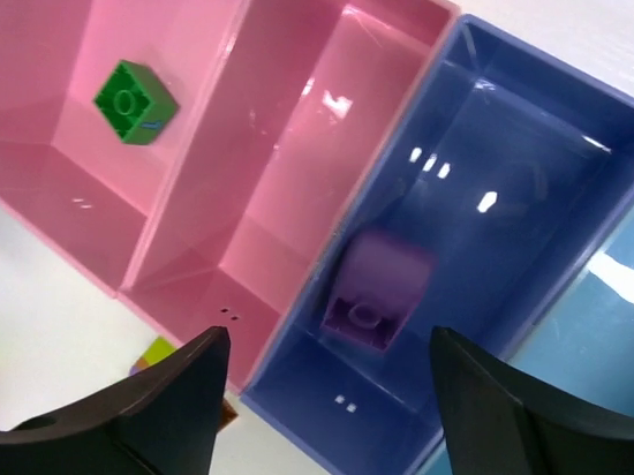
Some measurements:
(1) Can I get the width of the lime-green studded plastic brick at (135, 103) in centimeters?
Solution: 3.6
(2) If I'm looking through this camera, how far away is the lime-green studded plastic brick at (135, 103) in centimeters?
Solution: 24.4
